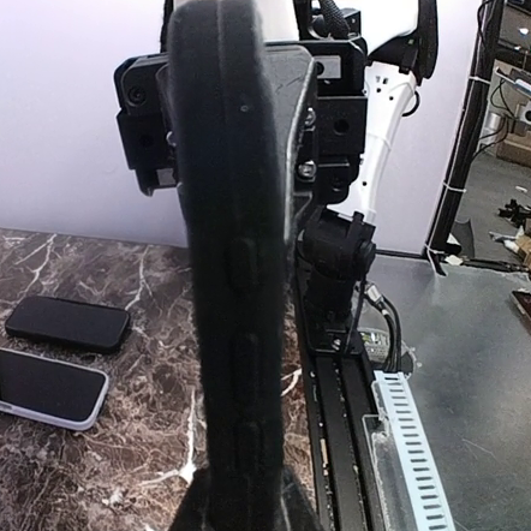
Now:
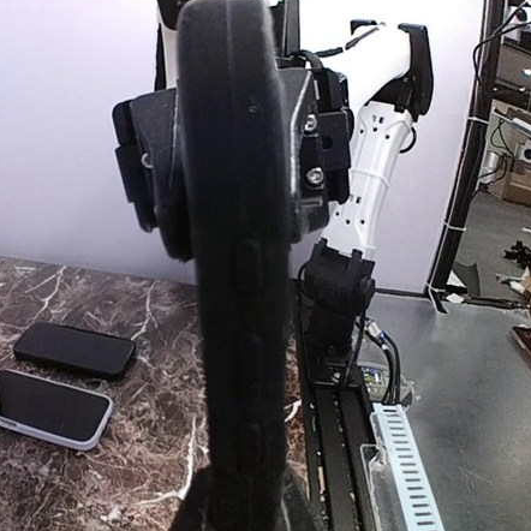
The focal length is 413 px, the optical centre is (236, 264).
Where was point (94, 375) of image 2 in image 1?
[88, 349]
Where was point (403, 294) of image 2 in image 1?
[401, 256]
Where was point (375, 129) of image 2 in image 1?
[379, 89]
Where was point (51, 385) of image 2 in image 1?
[44, 362]
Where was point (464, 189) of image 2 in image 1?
[464, 150]
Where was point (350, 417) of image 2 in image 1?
[351, 386]
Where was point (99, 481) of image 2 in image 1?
[98, 462]
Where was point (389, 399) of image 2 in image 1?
[390, 366]
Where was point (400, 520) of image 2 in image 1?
[404, 494]
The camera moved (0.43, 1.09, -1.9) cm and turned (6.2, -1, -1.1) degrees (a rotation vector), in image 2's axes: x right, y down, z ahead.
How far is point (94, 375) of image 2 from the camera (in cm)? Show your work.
Match in image 1: (88, 349)
Lens distortion: too large to triangulate
Estimated depth ≈ 45.0 cm
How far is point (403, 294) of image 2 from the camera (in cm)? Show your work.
Match in image 1: (401, 256)
Lens distortion: too large to triangulate
Estimated depth ≈ 75.3 cm
